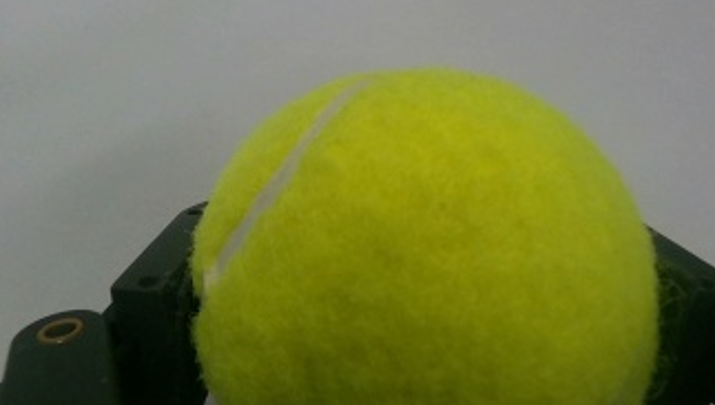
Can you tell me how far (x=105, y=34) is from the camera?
147mm

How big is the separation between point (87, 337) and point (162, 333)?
0.010 m

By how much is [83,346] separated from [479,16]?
168mm

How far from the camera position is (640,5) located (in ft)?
0.658

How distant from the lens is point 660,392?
7.7 centimetres

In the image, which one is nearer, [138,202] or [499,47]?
[138,202]

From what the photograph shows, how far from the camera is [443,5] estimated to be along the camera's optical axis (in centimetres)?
17.9

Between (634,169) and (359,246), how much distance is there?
0.479 ft

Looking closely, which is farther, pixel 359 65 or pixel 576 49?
pixel 576 49

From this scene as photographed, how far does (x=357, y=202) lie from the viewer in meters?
0.061

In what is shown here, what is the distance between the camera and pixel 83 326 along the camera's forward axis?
0.069m

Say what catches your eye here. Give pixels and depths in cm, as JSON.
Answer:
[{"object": "ball", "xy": [419, 291], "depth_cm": 5.8}]

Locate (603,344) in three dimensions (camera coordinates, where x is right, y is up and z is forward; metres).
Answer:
(0.032, -0.018, 0.061)

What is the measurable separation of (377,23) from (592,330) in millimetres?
136

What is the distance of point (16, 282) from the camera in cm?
11.6

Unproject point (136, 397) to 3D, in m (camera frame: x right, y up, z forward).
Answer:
(-0.035, -0.031, 0.073)

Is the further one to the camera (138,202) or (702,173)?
(702,173)

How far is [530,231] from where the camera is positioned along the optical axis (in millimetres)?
61
